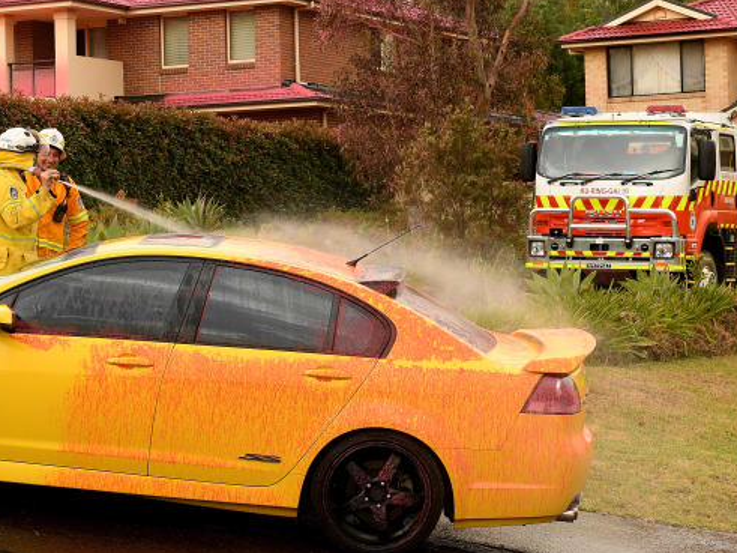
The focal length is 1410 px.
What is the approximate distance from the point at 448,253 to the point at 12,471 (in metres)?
11.7

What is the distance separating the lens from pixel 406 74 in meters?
30.8

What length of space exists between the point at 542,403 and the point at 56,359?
229 cm

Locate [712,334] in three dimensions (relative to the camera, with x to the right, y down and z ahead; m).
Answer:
(3.95, 0.66, 16.35)

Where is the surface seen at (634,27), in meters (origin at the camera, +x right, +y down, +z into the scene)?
(7.48, -6.99, 39.53)

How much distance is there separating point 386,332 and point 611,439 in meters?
4.91

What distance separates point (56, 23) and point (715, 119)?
21459 millimetres

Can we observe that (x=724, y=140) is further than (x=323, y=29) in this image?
No

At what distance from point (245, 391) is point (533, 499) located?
142 cm

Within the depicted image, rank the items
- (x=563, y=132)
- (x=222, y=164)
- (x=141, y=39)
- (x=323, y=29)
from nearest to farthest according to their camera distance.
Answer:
(x=563, y=132) < (x=222, y=164) < (x=323, y=29) < (x=141, y=39)

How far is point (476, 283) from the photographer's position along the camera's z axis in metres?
16.7

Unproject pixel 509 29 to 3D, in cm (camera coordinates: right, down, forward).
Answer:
(314, -550, 3123)

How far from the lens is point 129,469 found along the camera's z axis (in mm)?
6635

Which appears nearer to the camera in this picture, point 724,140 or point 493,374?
point 493,374

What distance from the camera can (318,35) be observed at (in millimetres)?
32511

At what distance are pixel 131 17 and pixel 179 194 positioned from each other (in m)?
13.7

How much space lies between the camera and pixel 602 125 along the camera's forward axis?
18723mm

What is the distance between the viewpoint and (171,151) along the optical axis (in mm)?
25126

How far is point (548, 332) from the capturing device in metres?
7.69

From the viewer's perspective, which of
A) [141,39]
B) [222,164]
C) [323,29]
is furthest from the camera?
[141,39]

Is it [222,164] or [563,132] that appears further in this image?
[222,164]

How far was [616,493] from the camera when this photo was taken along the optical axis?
9282mm

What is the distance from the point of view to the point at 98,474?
6645 mm
